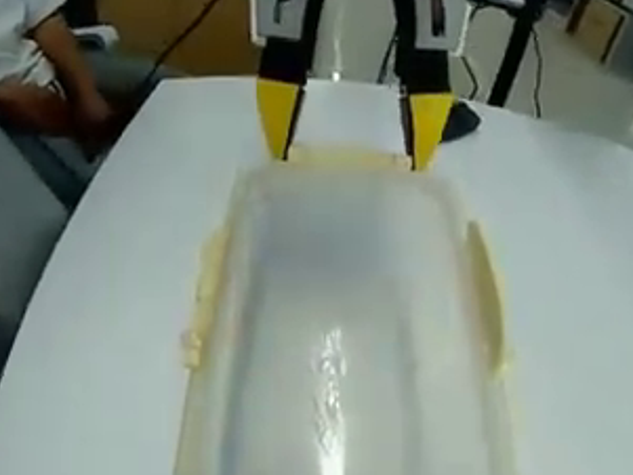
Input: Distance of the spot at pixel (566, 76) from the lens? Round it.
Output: ~302 cm.
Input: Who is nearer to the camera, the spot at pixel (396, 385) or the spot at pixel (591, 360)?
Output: The spot at pixel (396, 385).
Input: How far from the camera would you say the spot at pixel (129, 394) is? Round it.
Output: ~25 cm.
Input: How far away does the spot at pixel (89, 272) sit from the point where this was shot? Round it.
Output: ~31 cm.
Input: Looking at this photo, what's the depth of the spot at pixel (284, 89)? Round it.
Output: ~21 cm.
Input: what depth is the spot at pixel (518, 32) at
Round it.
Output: ~71 cm.
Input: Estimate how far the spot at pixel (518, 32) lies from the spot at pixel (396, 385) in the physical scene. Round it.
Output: ~78 cm.
